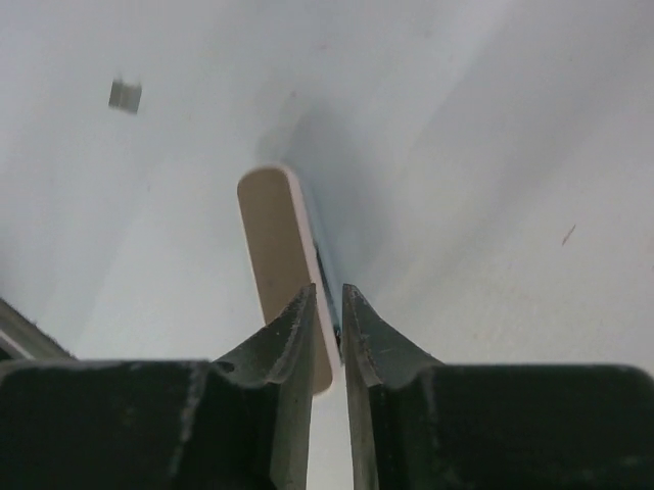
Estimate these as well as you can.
**How far away from the viewer does the surface at 477,270 sit? Use centimetres. Reply in plain English.**
The depth is 19.9 centimetres.

**How far is the surface at 101,207 from where the picture was taken? Use centimetres. Reply in plain English.**
About 24.0 centimetres.

**Can you tell if the surface at 566,322 is more than 10 centimetres away from the camera? Yes or no?**
Yes.

**Out of the surface at 176,158 and the surface at 450,141, which is closer in? Reply in plain English.**
Going with the surface at 450,141.

**Please tell me the depth of the surface at 399,226 as seen from the camera. Use centimetres. Reply in plain English.**
The depth is 20.4 centimetres.

**Please report the distance between the lens and the surface at 392,117. Use centimetres. Reply in plain English.**
Its depth is about 19.8 centimetres.

**Please determine how far apart the surface at 477,270 and the surface at 101,207 are. Use centimetres. Reply in plain English.**
Estimated: 21.9 centimetres.

